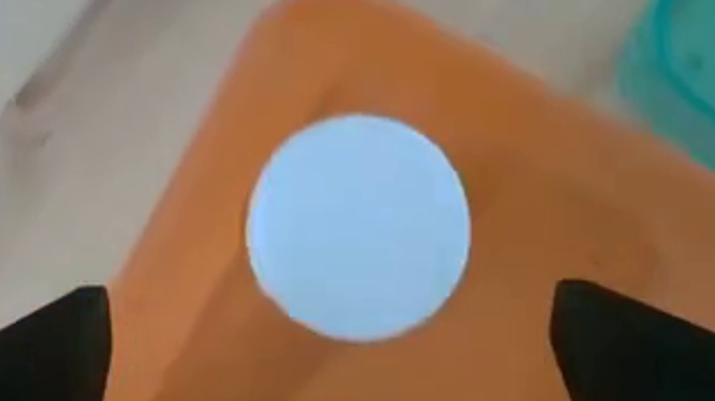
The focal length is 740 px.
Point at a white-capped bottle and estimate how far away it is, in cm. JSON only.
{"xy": [356, 222], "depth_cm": 15.0}
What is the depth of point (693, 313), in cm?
20.3
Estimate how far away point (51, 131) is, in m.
0.245
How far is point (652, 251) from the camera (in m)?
0.204
